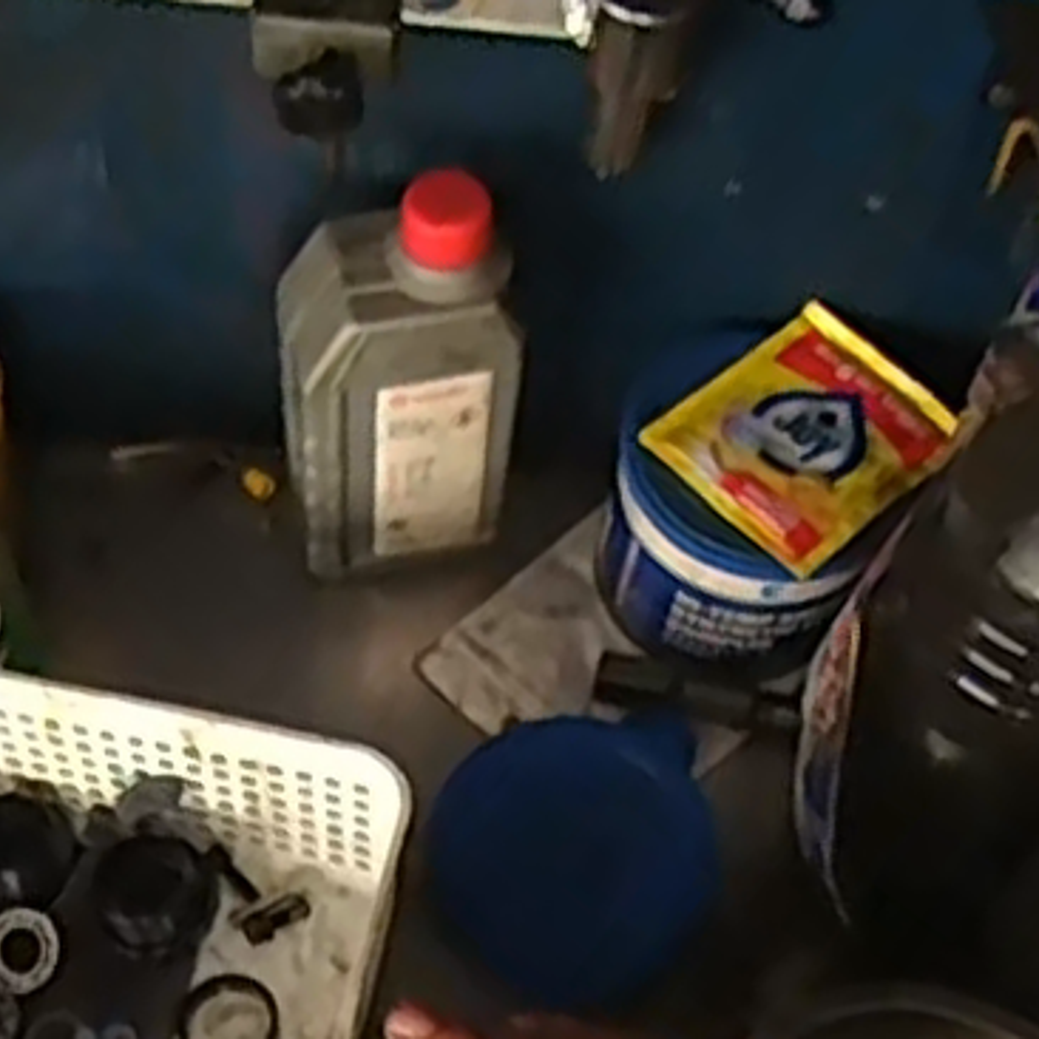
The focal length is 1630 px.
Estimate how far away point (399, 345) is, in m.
0.57
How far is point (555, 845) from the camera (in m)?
0.58
